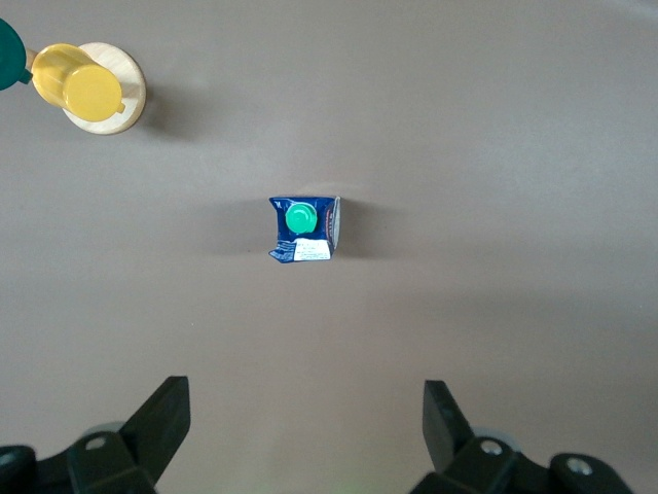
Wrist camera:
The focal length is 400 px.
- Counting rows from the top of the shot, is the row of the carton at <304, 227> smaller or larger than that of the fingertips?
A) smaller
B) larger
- A
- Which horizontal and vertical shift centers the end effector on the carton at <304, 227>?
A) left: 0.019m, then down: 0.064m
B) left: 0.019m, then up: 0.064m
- B
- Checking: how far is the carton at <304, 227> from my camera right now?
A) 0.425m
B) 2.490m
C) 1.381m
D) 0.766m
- A
